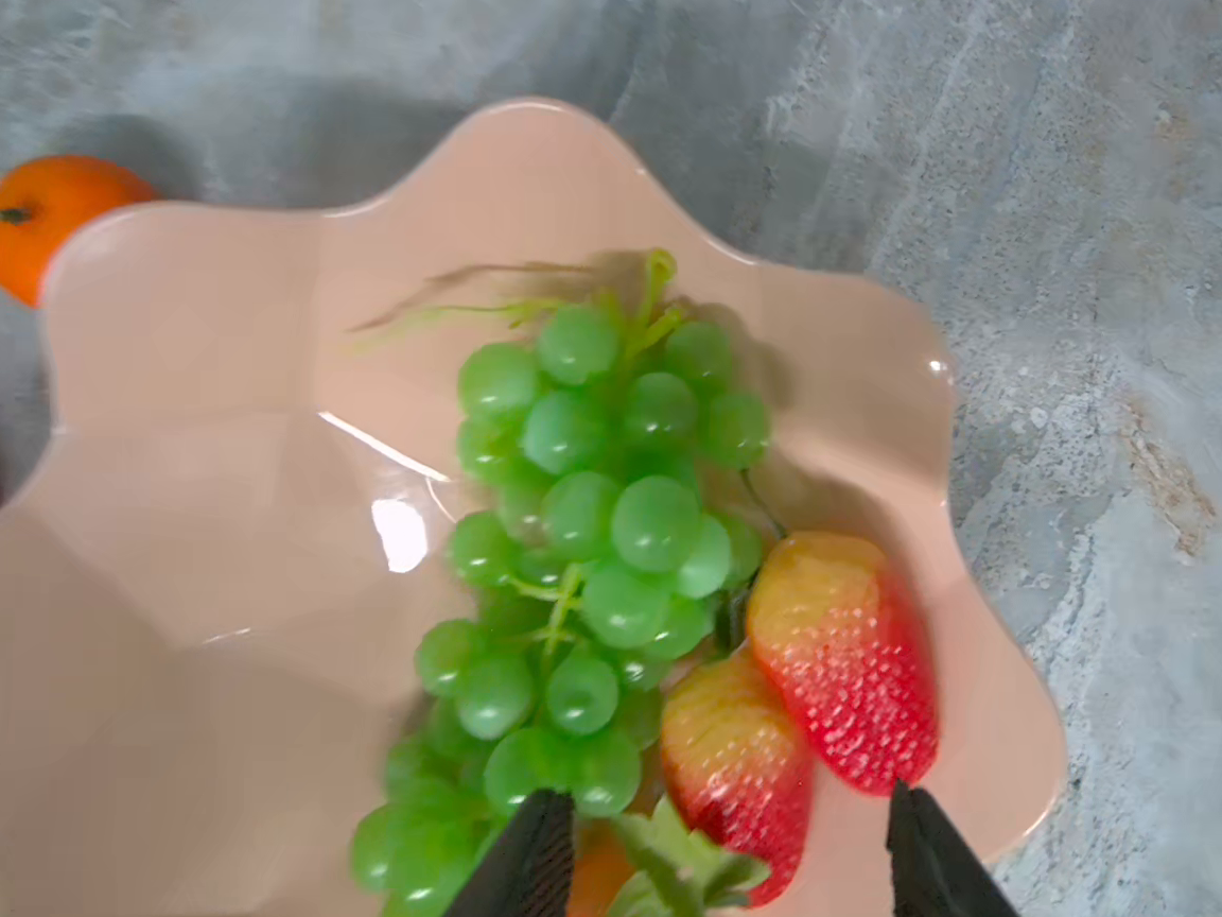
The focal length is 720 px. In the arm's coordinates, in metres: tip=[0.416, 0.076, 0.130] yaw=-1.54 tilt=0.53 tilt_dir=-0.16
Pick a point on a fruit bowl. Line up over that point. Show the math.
Fruit bowl: at (132, 692)
Where the gripper would land: (677, 654)
Gap right in the picture ≈ -0.136 m
Gap up in the picture ≈ -0.008 m
Picture right, in the arm's axes = (cos(yaw), sin(yaw)) = (cos(-1.54), sin(-1.54)) = (0.031, -1.000)
Picture up, in the arm's axes = (-sin(yaw), cos(yaw)) = (1.000, 0.031)
Move = gap right × picture right + gap up × picture up = -0.136 × (0.031, -1.000) + (-0.008) × (1.000, 0.031) = (-0.012, 0.136) m
Goal = tip + move = (0.416, 0.076) + (-0.012, 0.136) = (0.404, 0.212) m
Distance to move = √((-0.012)² + 0.136²) = 0.137 m
Lined up to begin with (within 0.02 m)? 0.137 ≥ 0.02, so no
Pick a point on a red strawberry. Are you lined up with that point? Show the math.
Red strawberry: at (838, 635)
Where the gripper would land: (677, 654)
Gap right in the picture ≈ 0.035 m
Gap up in the picture ≈ 0.010 m
Picture right, in the arm's axes = (cos(yaw), sin(yaw)) = (cos(-1.54), sin(-1.54)) = (0.031, -1.000)
Picture up, in the arm's axes = (-sin(yaw), cos(yaw)) = (1.000, 0.031)
Move = gap right × picture right + gap up × picture up = 0.035 × (0.031, -1.000) + 0.010 × (1.000, 0.031) = (0.011, -0.035) m
Goal = tip + move = (0.416, 0.076) + (0.011, -0.035) = (0.427, 0.041) m
Distance to move = √(0.011² + (-0.035)²) = 0.037 m
Lined up (within 0.02 m)? 0.037 ≥ 0.02, so no
